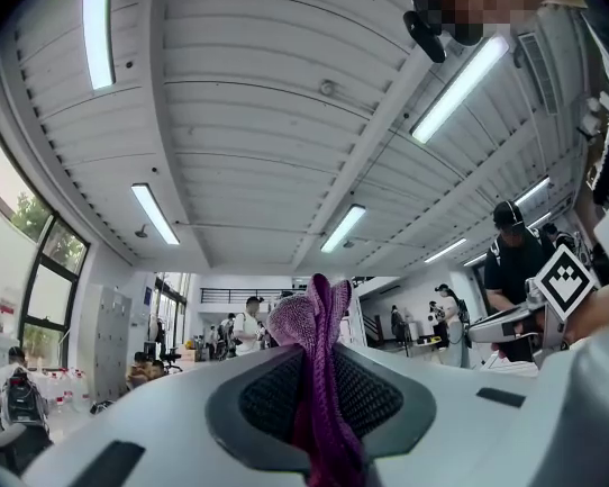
- measured depth of point [202, 245]: 286cm
- estimated depth of point [399, 213]: 271cm
- deeper of point [441, 120] and point [252, 152]: point [252, 152]
- point [332, 146] camera range: 168cm
- camera range to point [215, 115]: 127cm
- sensor-to-point [416, 236] distance: 342cm
- point [252, 152] / point [215, 115] distance: 51cm
